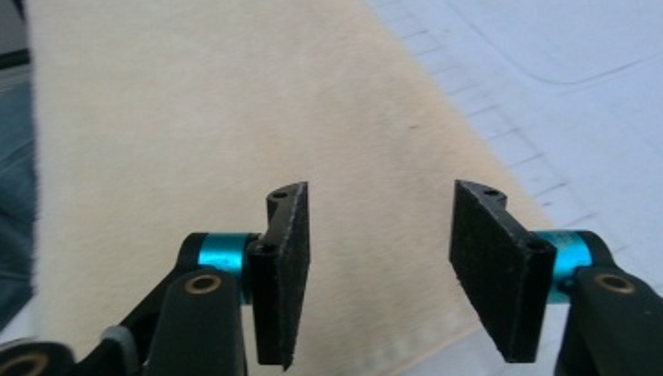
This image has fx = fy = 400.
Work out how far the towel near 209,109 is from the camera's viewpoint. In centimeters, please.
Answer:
22.8 centimeters.
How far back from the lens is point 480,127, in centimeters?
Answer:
21.8 centimeters.
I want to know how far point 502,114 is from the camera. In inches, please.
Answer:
8.8 inches.
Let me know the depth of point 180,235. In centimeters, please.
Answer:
18.1 centimeters.
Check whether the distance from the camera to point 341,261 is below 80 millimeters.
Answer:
Nope.
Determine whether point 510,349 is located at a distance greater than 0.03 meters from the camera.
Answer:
Yep.
